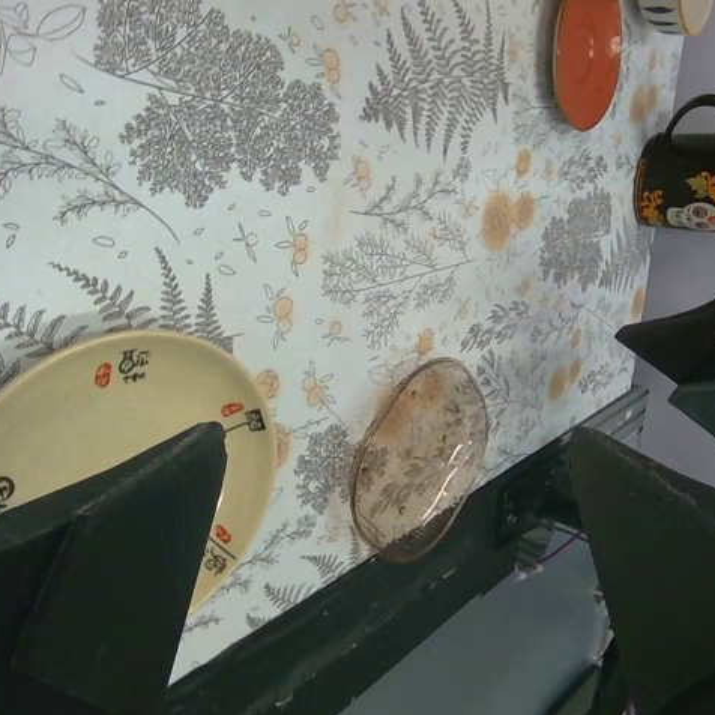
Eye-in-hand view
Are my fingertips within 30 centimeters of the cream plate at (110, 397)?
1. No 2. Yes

2.

